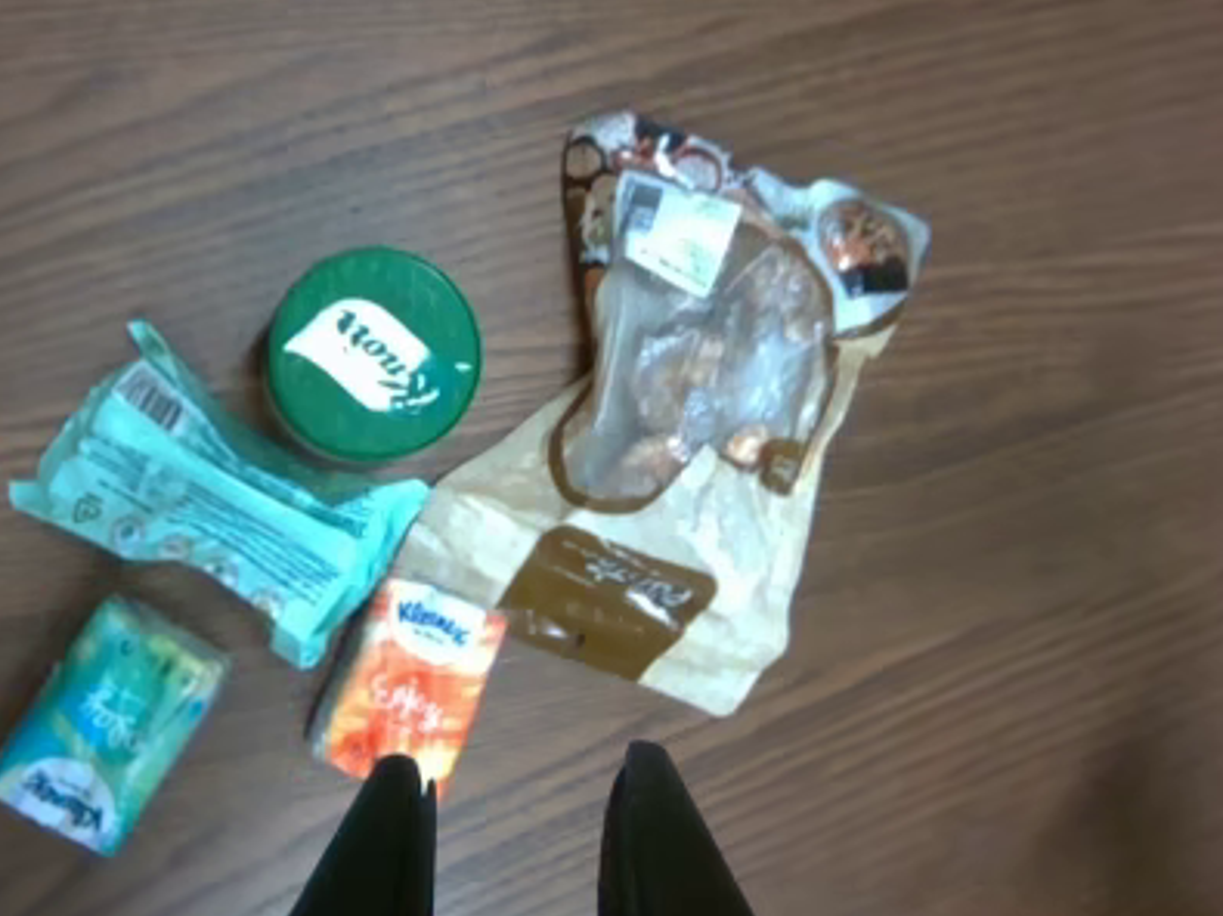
(1) The green-lidded jar: how wide (mm)? A rough figure will do.
Solution: 65 millimeters
(2) Any idea how far the orange pack located at (400, 710) is from the long teal packet located at (165, 481) (mm)? A rough figure will do.
Solution: 117 millimeters
(3) Can you tell how far the orange pack is from the camera (mm)? A rough figure will do.
Solution: 365 millimeters
